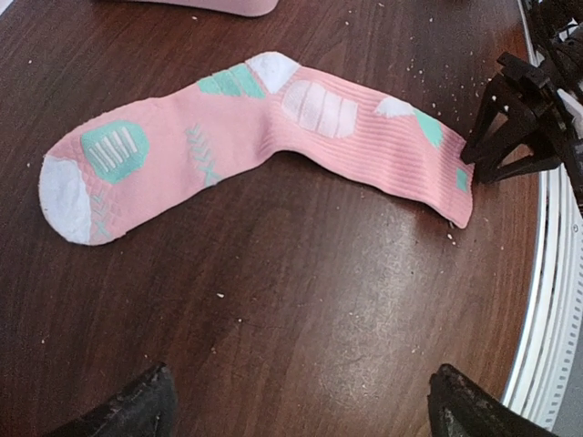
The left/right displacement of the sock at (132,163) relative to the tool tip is 11.9 centimeters to the left.
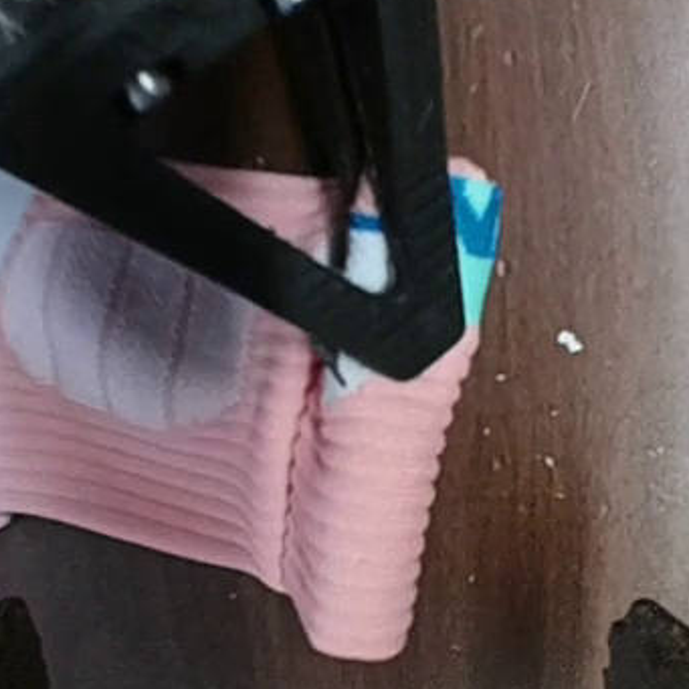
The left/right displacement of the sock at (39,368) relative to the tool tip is 6.7 centimeters to the left.
